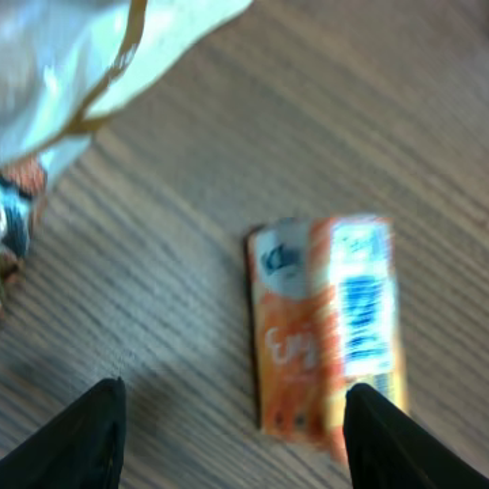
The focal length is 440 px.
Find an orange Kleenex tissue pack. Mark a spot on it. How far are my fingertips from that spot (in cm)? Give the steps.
Where the fingertips would meet: at (238, 404), depth ~ 9.5 cm
Orange Kleenex tissue pack: at (332, 300), depth ~ 13.3 cm
Forward = object depth - fingertip depth = 13.3 - 9.5 = 3.8 cm
Right of the fingertips ~ 2.8 cm
Down from the fingertips ~ -1.7 cm
Total distance = sqrt(forward**2 + right**2 + down**2) = sqrt(3.8**2 + 2.8**2 + (-1.7)**2) = 5.0 cm
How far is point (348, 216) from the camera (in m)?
0.20
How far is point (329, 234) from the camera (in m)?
0.14
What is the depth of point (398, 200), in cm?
21.1
